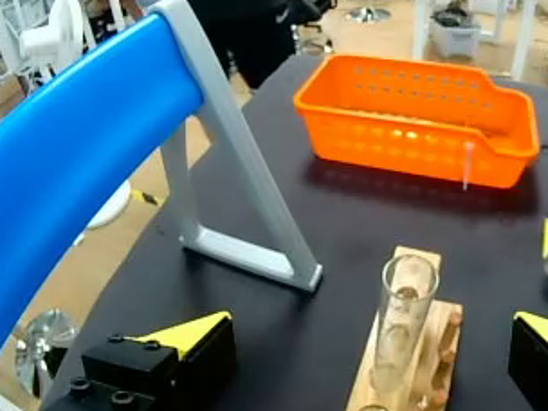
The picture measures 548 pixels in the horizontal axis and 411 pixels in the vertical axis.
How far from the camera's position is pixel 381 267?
0.372 metres

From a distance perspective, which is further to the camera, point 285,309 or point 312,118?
point 312,118

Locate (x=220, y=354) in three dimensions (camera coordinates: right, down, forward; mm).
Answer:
(-16, 41, 101)

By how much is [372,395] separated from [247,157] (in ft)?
0.614

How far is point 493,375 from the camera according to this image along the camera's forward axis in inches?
10.50

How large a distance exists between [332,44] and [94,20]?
242.9 cm

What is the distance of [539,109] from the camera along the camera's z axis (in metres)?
0.502

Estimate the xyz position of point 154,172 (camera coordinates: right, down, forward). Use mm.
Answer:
(-607, -155, 1852)

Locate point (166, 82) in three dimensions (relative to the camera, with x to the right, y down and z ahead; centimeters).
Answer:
(-7.1, -7.5, 22.8)

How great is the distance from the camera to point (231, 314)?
369 mm

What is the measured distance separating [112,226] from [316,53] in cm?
169.3

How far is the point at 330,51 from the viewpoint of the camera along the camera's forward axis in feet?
7.964

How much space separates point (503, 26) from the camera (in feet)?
8.417

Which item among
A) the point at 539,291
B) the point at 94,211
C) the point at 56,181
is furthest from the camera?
the point at 539,291

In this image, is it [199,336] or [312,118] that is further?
[312,118]

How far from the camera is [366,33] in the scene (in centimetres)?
261.8

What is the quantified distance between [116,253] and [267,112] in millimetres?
1195

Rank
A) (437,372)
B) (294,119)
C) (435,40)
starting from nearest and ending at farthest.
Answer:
(437,372) < (294,119) < (435,40)

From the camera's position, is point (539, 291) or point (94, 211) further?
point (539, 291)

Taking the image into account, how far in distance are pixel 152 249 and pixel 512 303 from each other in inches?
15.71

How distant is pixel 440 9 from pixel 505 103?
2.194 m

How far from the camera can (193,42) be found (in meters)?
0.230

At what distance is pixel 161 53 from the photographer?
222mm
